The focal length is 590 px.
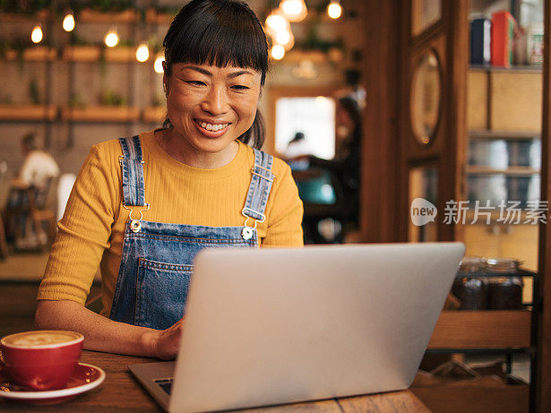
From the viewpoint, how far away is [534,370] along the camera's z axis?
6.23 feet

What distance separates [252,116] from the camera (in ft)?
3.78

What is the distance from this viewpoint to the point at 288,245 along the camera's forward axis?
1.27 m

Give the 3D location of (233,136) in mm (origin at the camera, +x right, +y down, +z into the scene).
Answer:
(-84, -139, 1179)

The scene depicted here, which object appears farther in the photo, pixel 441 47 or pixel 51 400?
pixel 441 47

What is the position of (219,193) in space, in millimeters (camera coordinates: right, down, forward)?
(-116, -28, 1235)

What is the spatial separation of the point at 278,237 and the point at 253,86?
33cm

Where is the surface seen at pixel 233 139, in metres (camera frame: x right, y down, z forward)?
(-0.08, -0.13, 1.19)

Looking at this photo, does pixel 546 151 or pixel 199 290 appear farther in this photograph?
pixel 546 151

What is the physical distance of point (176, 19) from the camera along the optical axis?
3.92 feet

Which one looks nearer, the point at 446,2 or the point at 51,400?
the point at 51,400

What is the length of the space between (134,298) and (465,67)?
178 cm

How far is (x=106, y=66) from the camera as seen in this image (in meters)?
8.45

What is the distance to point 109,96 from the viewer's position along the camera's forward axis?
27.3 feet

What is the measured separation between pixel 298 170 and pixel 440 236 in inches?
72.6

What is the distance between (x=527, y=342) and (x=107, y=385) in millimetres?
1606

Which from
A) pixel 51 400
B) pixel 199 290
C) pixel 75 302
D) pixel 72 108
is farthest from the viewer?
pixel 72 108

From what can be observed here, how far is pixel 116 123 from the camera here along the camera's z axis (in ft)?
27.7

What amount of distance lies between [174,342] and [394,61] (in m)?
2.72

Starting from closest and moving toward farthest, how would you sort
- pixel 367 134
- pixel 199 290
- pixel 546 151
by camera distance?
pixel 199 290 < pixel 546 151 < pixel 367 134

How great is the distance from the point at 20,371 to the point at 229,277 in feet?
0.95

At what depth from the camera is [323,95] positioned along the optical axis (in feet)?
28.6

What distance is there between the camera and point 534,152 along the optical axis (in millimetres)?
2653
